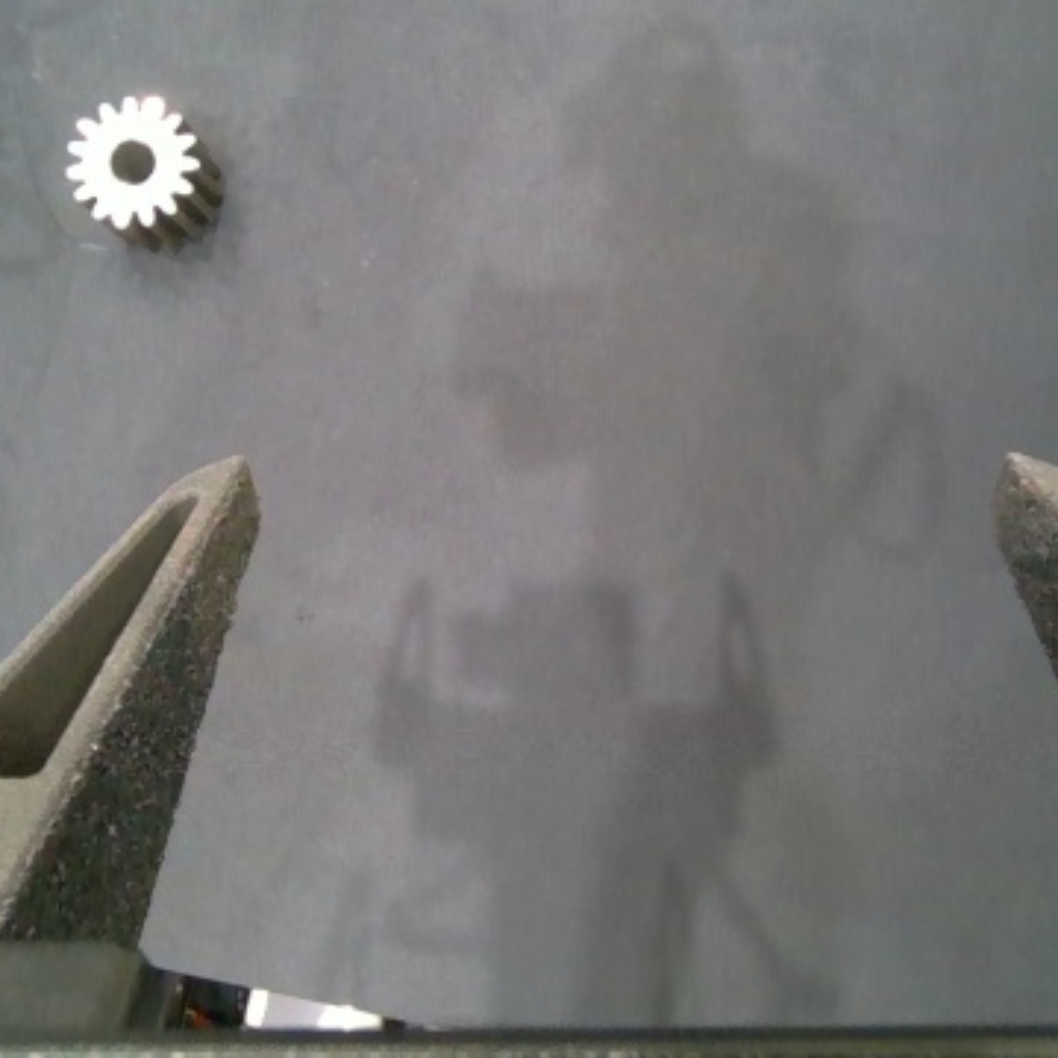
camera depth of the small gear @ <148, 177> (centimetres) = 31.7
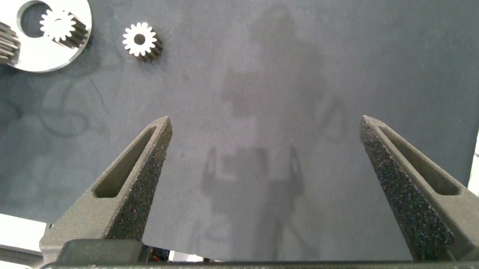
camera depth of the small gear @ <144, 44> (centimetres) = 30.1
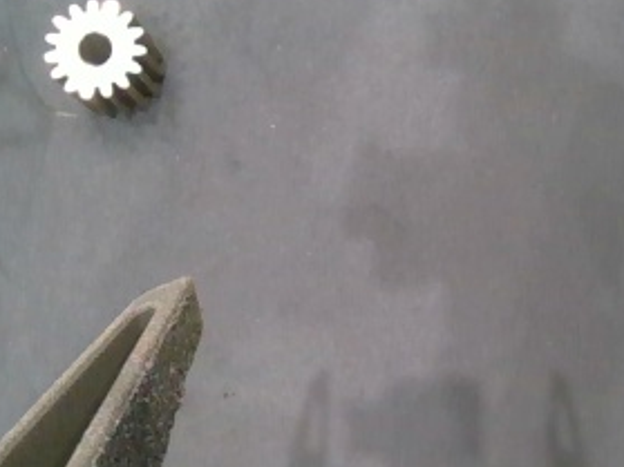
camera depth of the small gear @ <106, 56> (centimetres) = 31.4
